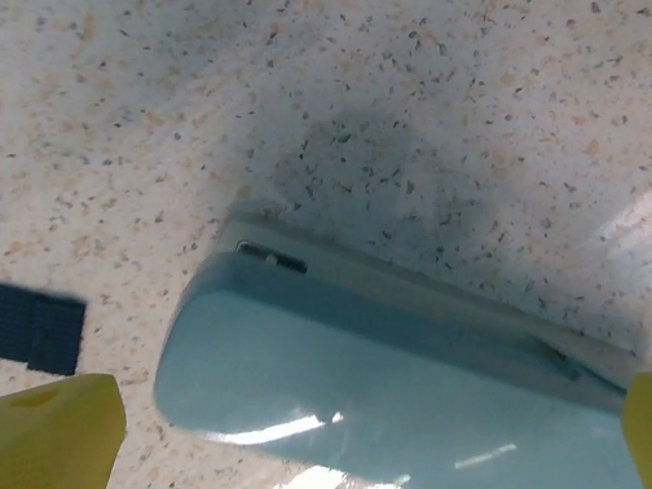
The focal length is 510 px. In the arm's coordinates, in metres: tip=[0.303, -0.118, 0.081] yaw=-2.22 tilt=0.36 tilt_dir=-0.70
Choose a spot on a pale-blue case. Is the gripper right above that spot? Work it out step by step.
Pale-blue case: at (375, 368)
Spot straight below the gripper: (370, 369)
Gap right in the image ≈ 0.001 m
Gap up in the image ≈ 0.001 m
Image right, in the arm's axes = (cos(yaw), sin(yaw)) = (cos(-2.22), sin(-2.22)) = (-0.605, -0.797)
Image up, in the arm's axes = (-sin(yaw), cos(yaw)) = (0.797, -0.605)
Move = gap right * image right + gap up * image up = 0.001 * (-0.605, -0.797) + 0.001 * (0.797, -0.605) = (0.000, -0.001) m
New position = tip + move = (0.303, -0.118) + (0.000, -0.001) = (0.303, -0.119) m
Length of the move = sqrt(0.000^2 + (-0.001)^2) = 0.001 m
Lined up (within 0.02 m)? 0.001 < 0.02, so yes
